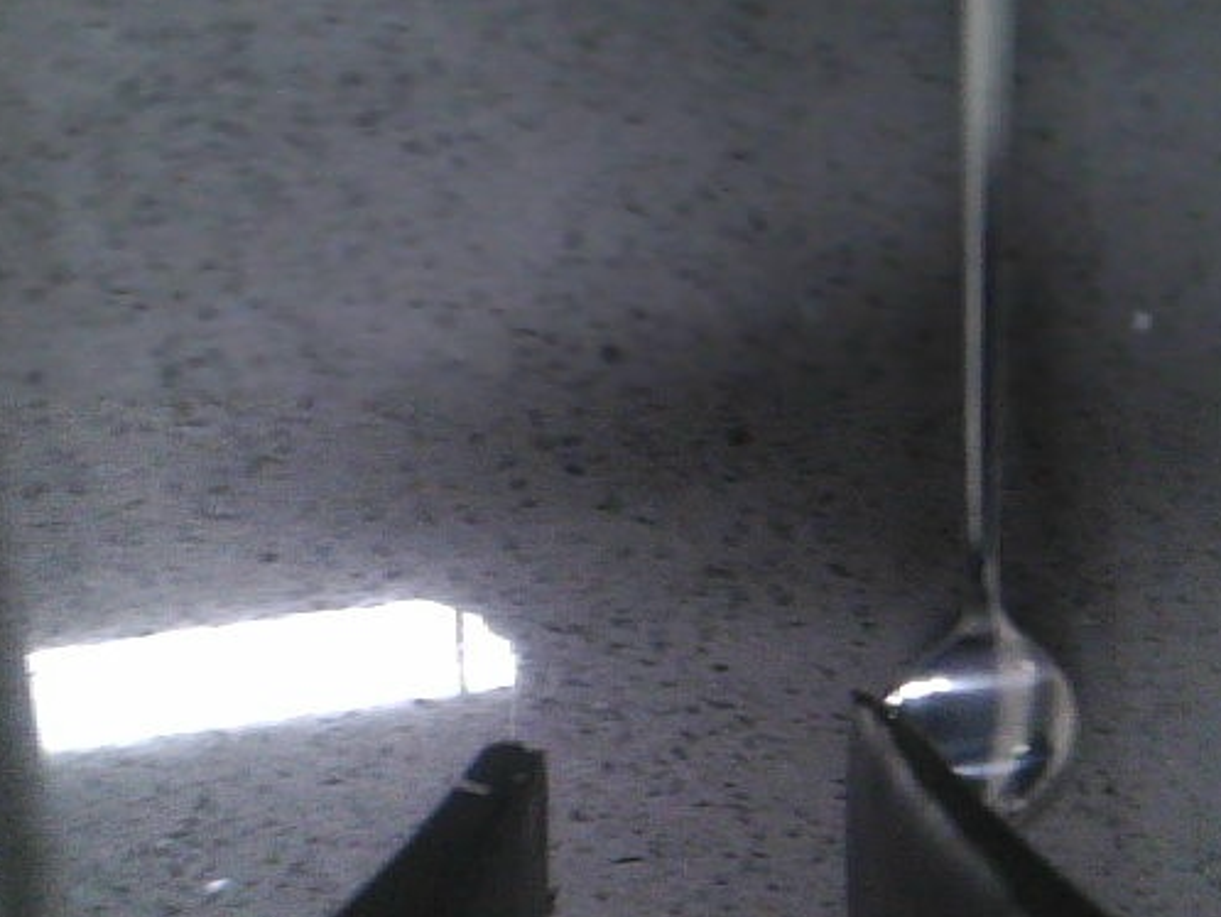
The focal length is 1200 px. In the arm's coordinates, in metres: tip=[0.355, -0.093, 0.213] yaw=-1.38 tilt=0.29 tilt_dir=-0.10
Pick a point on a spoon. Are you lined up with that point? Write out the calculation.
Spoon: at (991, 697)
Spot straight below the gripper: (657, 631)
Error right in the picture: about 0.061 m
Error up in the picture: about -0.015 m
Picture right, in the arm's axes = (cos(yaw), sin(yaw)) = (cos(-1.38), sin(-1.38)) = (0.190, -0.982)
Picture up, in the arm's axes = (-sin(yaw), cos(yaw)) = (0.982, 0.190)
Move = error right * picture right + error up * picture up = 0.061 * (0.190, -0.982) + (-0.015) * (0.982, 0.190) = (-0.003, -0.063) m
Target = tip + move = (0.355, -0.093) + (-0.003, -0.063) = (0.352, -0.156) m
Distance to move = sqrt((-0.003)^2 + (-0.063)^2) = 0.063 m
Lined up (within 0.02 m)? 0.063 >= 0.02, so no
